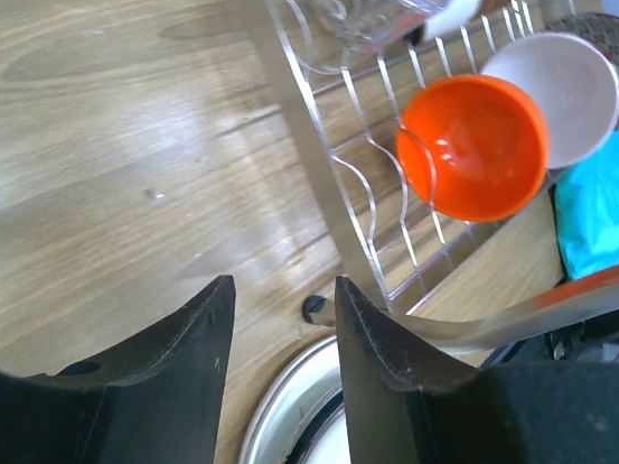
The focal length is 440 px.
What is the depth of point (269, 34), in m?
0.328
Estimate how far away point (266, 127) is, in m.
0.327
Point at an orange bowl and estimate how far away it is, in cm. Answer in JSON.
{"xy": [482, 130], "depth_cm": 32.0}
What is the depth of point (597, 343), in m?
0.579
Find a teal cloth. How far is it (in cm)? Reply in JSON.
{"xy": [607, 196], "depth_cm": 59.8}
